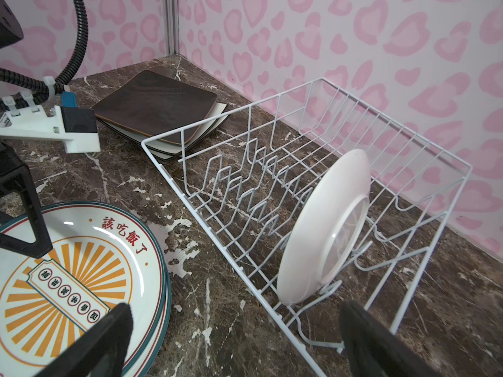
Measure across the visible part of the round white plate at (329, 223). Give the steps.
Physical span ≈ 17.9 cm
Edge pixels: (290, 304), (365, 152)
Span in pixels = √((365 − 290)² + (304 − 152)²) = 169 px
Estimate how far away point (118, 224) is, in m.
0.29
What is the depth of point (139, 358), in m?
0.22
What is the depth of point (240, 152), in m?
0.48
